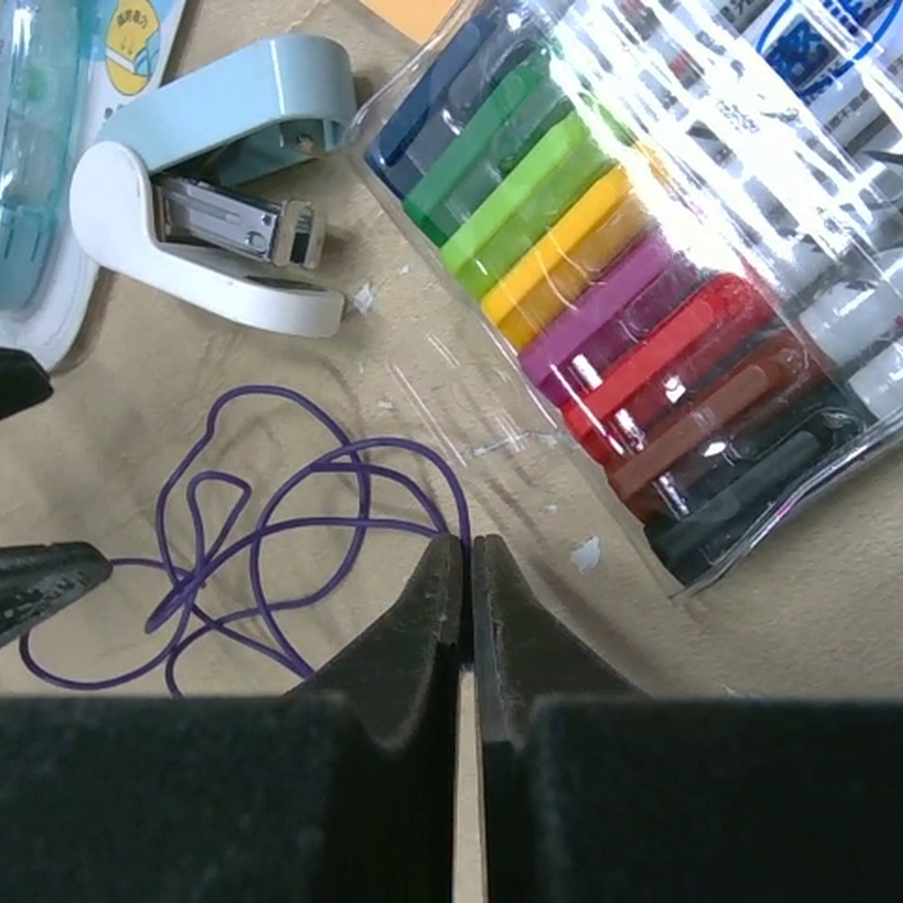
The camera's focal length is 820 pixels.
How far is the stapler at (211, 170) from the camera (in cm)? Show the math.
Real size ≈ 4.6 cm
Opposite edges: (203, 306), (219, 60)
Size in pixels = √((219 - 203)² + (306 - 60)²) = 247 px
Depth = focal length × real size / size in pixels = 820 × 4.6 / 247 = 15.3 cm
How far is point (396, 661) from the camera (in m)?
0.087
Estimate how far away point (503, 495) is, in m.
0.162
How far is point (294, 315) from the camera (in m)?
0.158
